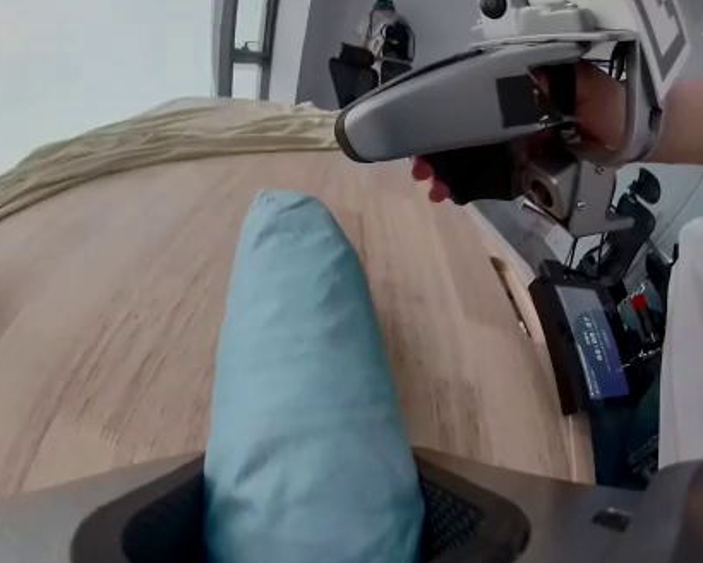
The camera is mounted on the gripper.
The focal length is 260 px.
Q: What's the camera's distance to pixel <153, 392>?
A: 92 millimetres
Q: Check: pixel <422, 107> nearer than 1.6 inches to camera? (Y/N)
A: N
